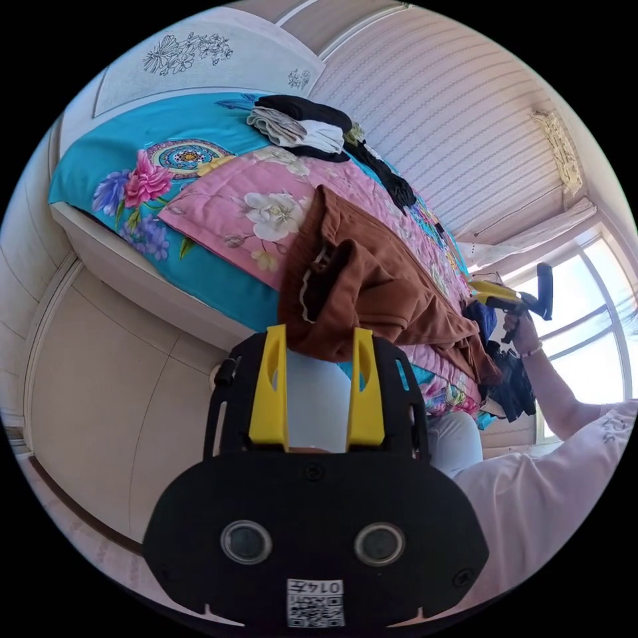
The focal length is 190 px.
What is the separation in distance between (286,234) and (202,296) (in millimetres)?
165

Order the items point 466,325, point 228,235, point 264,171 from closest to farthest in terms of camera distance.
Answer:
point 228,235 < point 264,171 < point 466,325

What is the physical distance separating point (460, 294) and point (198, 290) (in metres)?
1.178

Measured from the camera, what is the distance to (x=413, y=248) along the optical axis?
678 millimetres

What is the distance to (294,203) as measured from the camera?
30.7cm

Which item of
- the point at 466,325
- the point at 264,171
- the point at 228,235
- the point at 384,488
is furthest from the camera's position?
the point at 466,325

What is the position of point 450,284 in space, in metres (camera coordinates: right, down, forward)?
(0.672, -0.212, 0.828)

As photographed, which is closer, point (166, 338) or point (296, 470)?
point (296, 470)

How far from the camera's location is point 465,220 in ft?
5.508

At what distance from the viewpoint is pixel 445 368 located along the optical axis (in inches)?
19.31

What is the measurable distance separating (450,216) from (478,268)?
784 mm

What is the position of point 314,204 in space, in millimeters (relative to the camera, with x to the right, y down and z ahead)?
(-16, -243, 330)

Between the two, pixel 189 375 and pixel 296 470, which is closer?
pixel 296 470

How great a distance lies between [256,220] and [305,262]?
10.4 cm

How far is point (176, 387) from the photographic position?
557 millimetres

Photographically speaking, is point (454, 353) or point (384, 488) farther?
point (454, 353)

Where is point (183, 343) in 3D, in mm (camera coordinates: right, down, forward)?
(-551, 70, 620)

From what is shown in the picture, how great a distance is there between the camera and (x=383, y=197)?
68.9 centimetres

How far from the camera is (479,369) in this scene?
654 mm

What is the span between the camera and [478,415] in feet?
2.319

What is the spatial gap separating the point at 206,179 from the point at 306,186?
0.216m

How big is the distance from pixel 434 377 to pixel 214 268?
0.567 m

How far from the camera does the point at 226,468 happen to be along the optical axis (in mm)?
44
